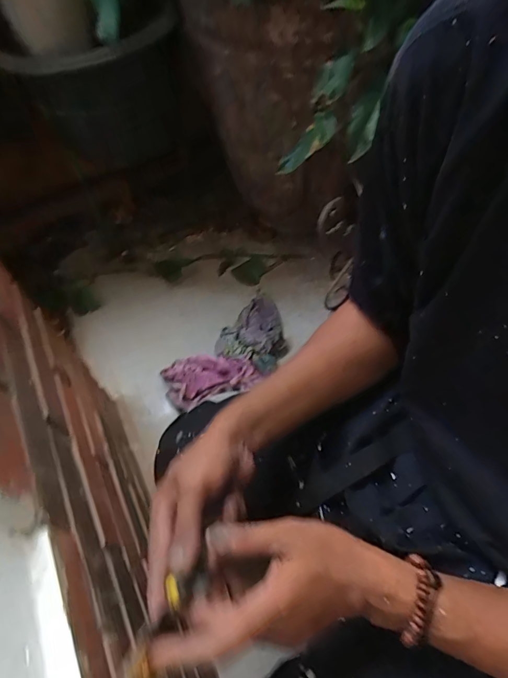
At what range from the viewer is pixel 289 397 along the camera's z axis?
16.27 inches

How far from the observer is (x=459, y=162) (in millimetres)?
220

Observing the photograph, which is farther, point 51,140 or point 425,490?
point 51,140

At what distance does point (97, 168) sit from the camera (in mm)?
1024

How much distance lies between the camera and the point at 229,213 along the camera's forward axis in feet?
3.68

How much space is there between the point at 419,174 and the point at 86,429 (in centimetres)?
52.5

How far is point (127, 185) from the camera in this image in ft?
3.67

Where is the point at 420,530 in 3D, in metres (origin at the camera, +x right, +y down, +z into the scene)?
(0.164, 0.189, 0.394)

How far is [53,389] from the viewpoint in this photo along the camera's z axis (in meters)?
0.53

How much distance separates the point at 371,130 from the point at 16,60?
605 millimetres

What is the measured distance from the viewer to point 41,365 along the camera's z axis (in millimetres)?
524

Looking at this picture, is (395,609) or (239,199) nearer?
(395,609)

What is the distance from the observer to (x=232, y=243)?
104.8 centimetres

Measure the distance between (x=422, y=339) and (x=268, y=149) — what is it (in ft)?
2.17

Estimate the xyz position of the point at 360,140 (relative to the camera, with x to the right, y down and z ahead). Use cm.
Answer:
(16.9, -31.4, 63.3)

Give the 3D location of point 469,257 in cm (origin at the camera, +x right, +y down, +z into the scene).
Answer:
(13.2, -5.0, 24.5)

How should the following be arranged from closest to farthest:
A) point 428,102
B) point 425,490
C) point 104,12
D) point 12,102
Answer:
point 428,102 < point 425,490 < point 104,12 < point 12,102

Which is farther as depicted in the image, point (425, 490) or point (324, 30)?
point (324, 30)

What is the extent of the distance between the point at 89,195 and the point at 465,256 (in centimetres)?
111.3

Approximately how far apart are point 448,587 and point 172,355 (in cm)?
76.2

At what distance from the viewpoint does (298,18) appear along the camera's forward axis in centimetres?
62.6

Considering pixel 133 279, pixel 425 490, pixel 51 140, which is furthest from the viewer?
pixel 133 279

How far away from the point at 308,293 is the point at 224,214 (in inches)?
14.20
